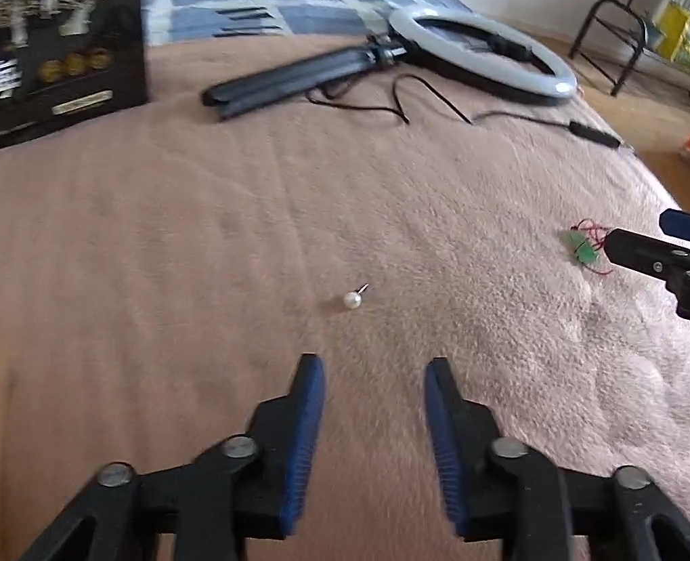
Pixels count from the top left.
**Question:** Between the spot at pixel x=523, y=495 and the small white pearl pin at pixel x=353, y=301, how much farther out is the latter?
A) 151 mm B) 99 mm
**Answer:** A) 151 mm

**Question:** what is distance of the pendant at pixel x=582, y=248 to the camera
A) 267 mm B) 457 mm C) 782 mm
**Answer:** A) 267 mm

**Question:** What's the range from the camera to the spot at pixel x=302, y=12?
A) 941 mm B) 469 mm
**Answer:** B) 469 mm

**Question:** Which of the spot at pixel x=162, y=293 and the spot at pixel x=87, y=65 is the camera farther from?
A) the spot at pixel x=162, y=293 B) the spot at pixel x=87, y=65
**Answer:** B) the spot at pixel x=87, y=65

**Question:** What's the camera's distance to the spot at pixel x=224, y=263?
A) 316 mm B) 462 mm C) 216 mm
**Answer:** C) 216 mm

